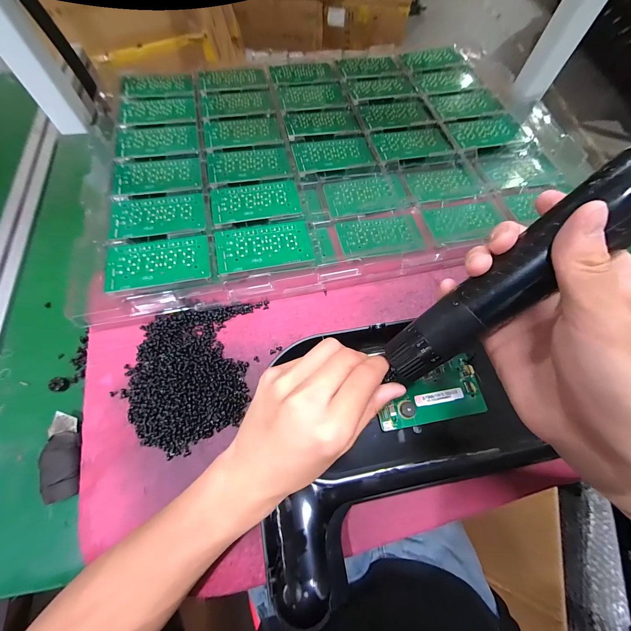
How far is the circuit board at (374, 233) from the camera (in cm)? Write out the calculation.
Endpoints: (339, 241), (419, 231)
Physical size ≈ 10.1 cm
Size in the image = √((419 - 339)² + (241 - 231)²) = 81 px
Focal length ≈ 290 px
Depth = focal length · physical size / size in the image = 290 · 10.1 / 81 = 36.2 cm
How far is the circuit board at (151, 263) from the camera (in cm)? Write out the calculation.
Endpoints: (104, 272), (210, 259)
Physical size ≈ 11.6 cm
Size in the image = √((210 - 104)² + (272 - 259)²) = 107 px
Depth = focal length · physical size / size in the image = 290 · 11.6 / 107 = 31.4 cm
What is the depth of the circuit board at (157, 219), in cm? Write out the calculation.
Endpoints: (110, 221), (204, 212)
Physical size ≈ 11.4 cm
Size in the image = √((204 - 110)² + (221 - 212)²) = 94 px
Depth = focal length · physical size / size in the image = 290 · 11.4 / 94 = 35.2 cm
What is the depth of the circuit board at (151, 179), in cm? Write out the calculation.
Endpoints: (112, 180), (201, 173)
Physical size ≈ 11.6 cm
Size in the image = √((201 - 112)² + (180 - 173)²) = 89 px
Depth = focal length · physical size / size in the image = 290 · 11.6 / 89 = 37.8 cm
